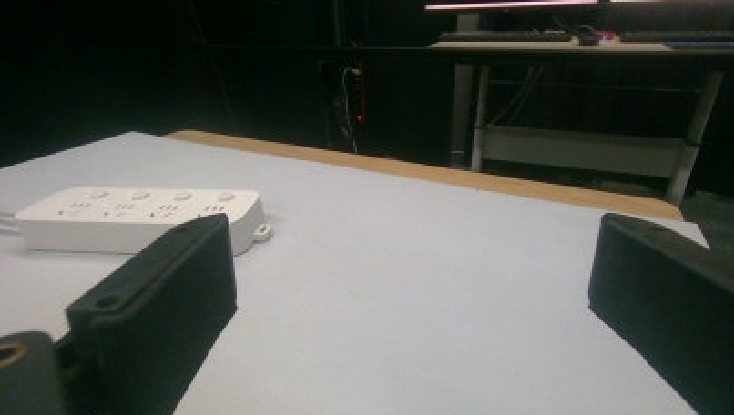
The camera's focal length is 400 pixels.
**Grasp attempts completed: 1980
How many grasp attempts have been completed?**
1980 grasp attempts

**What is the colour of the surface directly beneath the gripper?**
White or very pale grey

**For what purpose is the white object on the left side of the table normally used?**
It is normally used to supply mains electricity to several devices from a single outlet.

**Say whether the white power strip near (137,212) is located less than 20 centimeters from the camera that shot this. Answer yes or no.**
no

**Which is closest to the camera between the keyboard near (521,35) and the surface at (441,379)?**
the surface at (441,379)

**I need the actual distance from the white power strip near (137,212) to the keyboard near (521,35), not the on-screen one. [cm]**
146.1 centimeters

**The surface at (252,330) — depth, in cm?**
25.2 centimeters

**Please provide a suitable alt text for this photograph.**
A dark two-fingered gripper is held open over a pale tabletop with a white power strip on the left and a desk in the dim background.

